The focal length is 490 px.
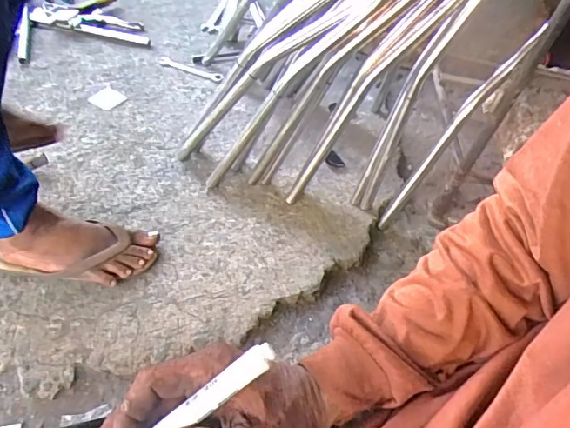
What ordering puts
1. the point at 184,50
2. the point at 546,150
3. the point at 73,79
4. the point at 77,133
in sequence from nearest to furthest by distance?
the point at 546,150
the point at 77,133
the point at 73,79
the point at 184,50

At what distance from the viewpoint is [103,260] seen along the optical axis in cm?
73.2

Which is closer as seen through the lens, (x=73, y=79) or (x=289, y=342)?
(x=289, y=342)

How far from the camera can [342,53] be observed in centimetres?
75.2

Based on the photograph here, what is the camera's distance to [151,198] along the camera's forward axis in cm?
88.8

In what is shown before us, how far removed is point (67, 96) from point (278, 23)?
527 mm

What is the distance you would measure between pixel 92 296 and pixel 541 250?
24.63 inches

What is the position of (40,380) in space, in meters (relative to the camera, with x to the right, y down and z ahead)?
(-0.319, 0.218, 0.644)

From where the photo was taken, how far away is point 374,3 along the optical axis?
71.1 centimetres

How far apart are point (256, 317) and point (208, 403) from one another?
0.46 m

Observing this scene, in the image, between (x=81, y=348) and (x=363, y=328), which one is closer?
(x=363, y=328)

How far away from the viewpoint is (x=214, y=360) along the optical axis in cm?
29.9

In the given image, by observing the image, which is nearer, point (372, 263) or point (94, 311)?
point (94, 311)

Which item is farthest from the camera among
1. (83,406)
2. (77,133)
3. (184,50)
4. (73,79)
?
(184,50)

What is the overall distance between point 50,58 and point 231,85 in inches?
22.03

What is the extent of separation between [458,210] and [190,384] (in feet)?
2.69

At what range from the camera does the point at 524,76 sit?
72.4cm

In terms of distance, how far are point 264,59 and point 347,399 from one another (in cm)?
60.6

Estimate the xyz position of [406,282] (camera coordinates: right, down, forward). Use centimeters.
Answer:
(9.1, 5.1, 36.3)

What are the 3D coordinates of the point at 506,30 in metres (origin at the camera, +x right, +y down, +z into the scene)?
(0.532, -0.439, 1.169)

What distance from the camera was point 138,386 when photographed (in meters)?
0.29

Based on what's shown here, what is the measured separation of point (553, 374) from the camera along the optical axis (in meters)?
0.25

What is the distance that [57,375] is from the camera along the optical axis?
64.7 cm
